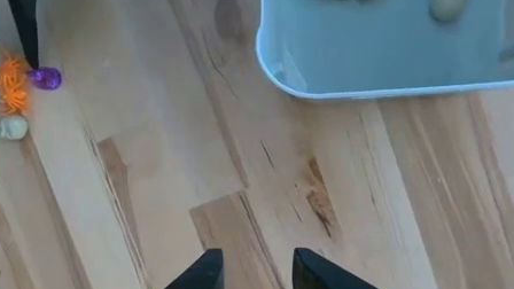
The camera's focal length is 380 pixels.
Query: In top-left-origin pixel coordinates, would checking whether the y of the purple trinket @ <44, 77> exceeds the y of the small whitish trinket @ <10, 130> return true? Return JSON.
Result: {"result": "no"}
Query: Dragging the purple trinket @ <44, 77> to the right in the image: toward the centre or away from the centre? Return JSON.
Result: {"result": "toward the centre"}
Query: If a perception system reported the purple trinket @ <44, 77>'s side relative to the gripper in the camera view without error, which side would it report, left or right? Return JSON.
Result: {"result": "left"}
